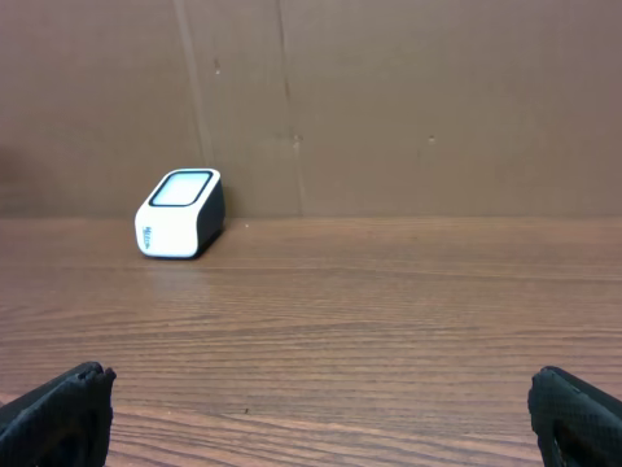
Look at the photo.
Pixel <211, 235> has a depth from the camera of 60 centimetres.
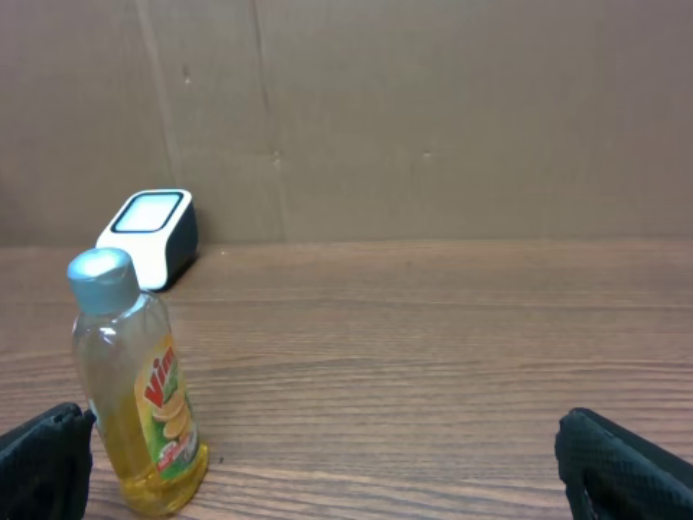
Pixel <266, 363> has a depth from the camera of 41 centimetres.
